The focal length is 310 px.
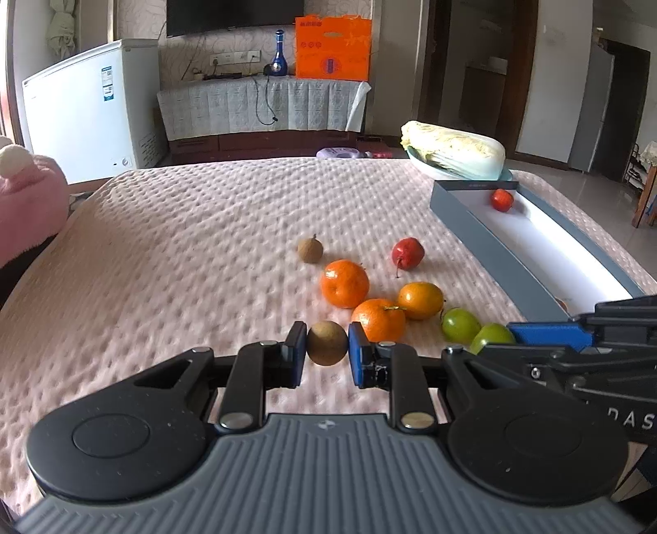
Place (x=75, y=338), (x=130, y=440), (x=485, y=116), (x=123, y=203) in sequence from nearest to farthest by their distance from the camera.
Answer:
(x=130, y=440) < (x=75, y=338) < (x=123, y=203) < (x=485, y=116)

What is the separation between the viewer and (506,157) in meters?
2.333

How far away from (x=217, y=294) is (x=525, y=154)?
9.744 feet

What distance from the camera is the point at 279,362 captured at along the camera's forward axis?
0.347 ft

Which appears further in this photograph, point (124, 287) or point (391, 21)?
point (391, 21)

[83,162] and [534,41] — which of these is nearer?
[83,162]

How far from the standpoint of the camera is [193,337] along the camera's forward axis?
22.3 centimetres

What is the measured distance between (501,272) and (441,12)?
3576 mm

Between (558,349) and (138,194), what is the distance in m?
0.535

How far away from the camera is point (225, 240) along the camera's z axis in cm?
33.1

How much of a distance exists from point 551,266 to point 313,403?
331mm

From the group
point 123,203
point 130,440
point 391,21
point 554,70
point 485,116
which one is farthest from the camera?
point 485,116

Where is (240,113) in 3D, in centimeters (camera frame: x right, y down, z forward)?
(-50.3, -83.0, 157.7)

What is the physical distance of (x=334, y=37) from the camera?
1344 millimetres

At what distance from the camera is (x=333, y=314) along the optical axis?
0.254 metres

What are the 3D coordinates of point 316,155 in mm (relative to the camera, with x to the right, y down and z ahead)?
(-64, -593, 1712)

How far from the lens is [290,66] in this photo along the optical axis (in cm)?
170.1

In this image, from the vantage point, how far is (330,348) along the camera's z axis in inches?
5.47

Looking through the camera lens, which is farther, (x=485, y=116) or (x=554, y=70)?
(x=485, y=116)

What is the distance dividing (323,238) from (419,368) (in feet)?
0.863

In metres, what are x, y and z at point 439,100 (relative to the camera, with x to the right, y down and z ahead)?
(1.278, -1.793, 2.998)

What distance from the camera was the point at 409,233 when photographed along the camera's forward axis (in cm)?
35.9

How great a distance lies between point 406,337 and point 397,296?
0.035m
